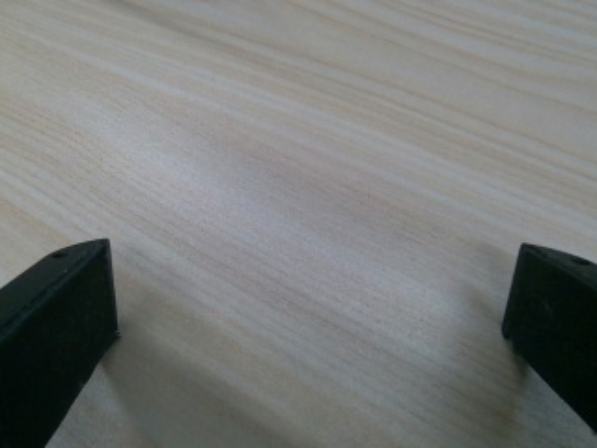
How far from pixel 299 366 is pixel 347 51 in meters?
0.106

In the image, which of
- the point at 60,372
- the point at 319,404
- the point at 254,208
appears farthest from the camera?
the point at 254,208

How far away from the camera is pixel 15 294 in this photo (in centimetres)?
5.8

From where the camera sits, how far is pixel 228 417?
0.089 m

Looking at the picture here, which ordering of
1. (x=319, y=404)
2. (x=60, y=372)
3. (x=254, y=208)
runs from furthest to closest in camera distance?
(x=254, y=208)
(x=319, y=404)
(x=60, y=372)

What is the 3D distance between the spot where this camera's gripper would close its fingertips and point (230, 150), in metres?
0.036

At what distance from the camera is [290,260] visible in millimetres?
106

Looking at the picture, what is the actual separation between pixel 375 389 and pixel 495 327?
1.33 inches

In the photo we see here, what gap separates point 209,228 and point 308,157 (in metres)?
0.036

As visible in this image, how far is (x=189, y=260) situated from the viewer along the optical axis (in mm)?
104

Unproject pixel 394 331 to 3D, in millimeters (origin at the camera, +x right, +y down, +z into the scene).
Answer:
(23, 26, 100)

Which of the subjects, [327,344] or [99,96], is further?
[99,96]

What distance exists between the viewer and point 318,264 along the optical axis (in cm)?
10.6

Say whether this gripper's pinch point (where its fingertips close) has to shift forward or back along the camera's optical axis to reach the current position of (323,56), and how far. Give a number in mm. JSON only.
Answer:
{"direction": "forward", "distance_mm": 27}

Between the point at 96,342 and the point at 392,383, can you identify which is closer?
the point at 96,342

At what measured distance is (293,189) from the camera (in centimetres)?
11.6

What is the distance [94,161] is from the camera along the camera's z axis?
0.380 ft

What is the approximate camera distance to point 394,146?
0.125 metres

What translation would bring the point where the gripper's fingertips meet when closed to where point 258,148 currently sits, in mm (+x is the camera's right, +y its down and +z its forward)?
(-12, -29, 8)

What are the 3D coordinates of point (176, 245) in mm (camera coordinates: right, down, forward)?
(-33, 6, 106)

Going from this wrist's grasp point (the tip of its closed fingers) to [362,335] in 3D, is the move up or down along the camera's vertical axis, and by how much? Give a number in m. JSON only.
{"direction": "down", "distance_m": 0.020}

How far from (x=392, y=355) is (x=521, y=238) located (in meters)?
0.049

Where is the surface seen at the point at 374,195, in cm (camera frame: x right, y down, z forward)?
(2.1, -0.8, 11.7)

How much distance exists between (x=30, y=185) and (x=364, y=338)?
0.101 m

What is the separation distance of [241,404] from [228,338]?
0.015 metres

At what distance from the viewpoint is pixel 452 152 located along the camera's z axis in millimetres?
125
